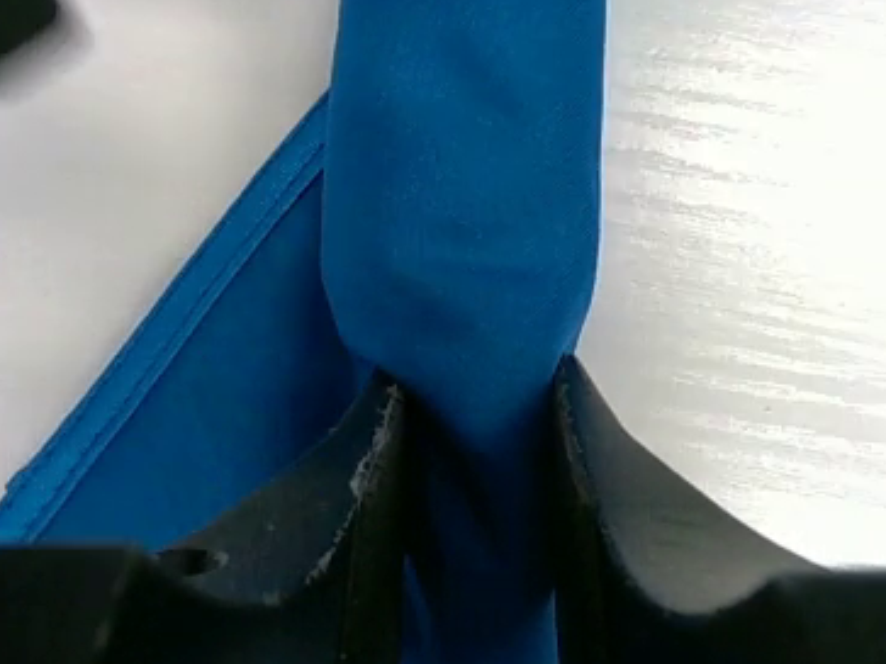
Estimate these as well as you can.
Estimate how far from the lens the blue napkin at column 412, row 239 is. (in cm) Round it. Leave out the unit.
14
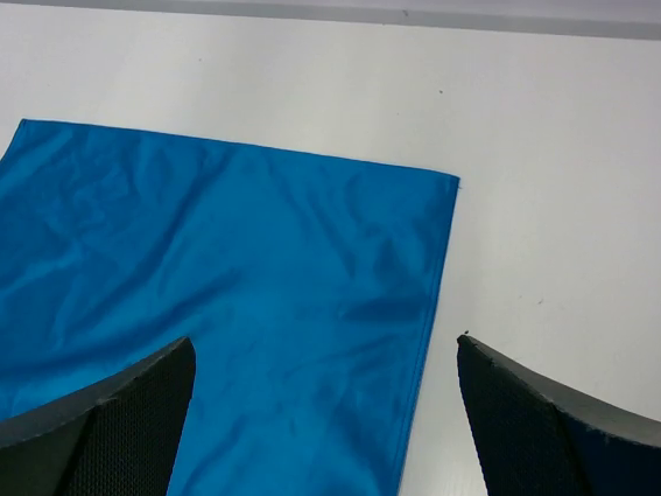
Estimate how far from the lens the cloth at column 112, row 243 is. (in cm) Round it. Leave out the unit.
43
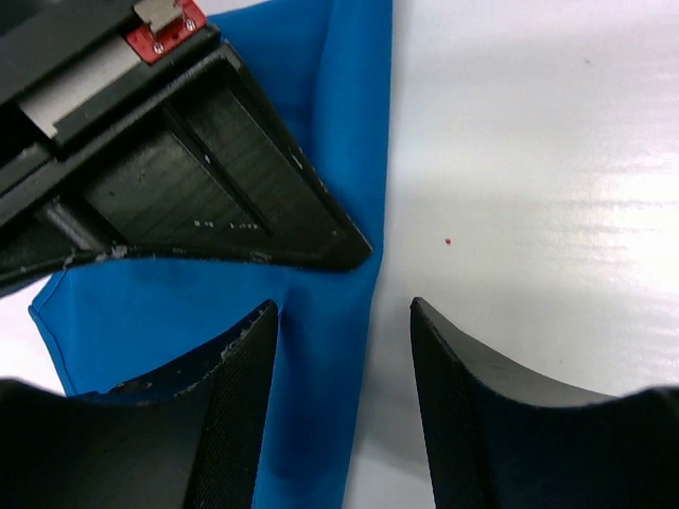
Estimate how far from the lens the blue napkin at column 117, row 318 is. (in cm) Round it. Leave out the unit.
25
